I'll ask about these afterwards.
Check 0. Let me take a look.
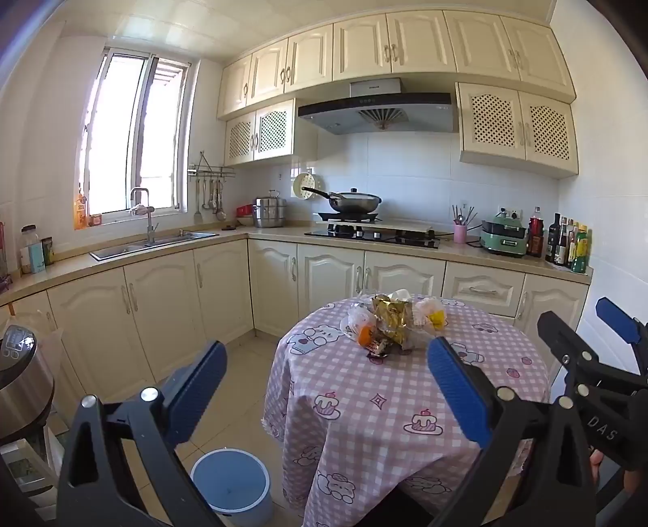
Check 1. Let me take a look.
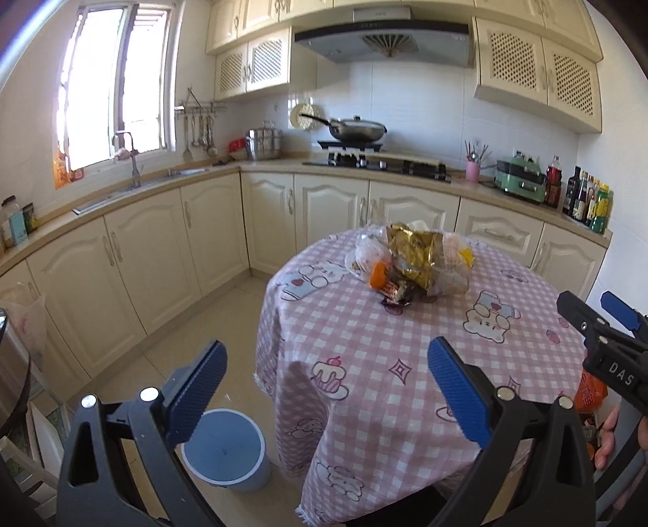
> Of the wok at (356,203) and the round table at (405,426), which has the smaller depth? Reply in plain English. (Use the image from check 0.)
Out of the wok at (356,203) and the round table at (405,426), closest to the camera is the round table.
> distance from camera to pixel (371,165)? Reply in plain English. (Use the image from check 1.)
From the lens, pixel (371,165) is about 1.16 m away.
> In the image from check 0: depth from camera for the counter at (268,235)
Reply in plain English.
The counter at (268,235) lies at roughly 1.52 m from the camera.
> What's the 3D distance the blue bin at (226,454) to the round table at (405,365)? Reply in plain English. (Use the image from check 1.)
The straight-line distance between the blue bin at (226,454) and the round table at (405,365) is 0.80 m.
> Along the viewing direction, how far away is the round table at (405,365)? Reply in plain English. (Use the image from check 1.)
The estimated depth of the round table at (405,365) from the camera is 0.25 m.
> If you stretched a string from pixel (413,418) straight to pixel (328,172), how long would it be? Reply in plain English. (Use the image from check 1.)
The distance of pixel (413,418) from pixel (328,172) is about 1.12 m.
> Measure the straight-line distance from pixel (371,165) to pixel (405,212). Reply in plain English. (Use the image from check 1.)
distance from pixel (371,165) to pixel (405,212) is roughly 0.31 m
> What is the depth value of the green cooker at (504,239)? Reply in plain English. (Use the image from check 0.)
The depth of the green cooker at (504,239) is 0.99 m.
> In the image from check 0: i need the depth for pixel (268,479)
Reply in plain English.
By my estimate, pixel (268,479) is 0.53 m from the camera.
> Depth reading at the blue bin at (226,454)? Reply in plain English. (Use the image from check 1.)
Seen from the camera, the blue bin at (226,454) lies at a depth of 0.65 m.
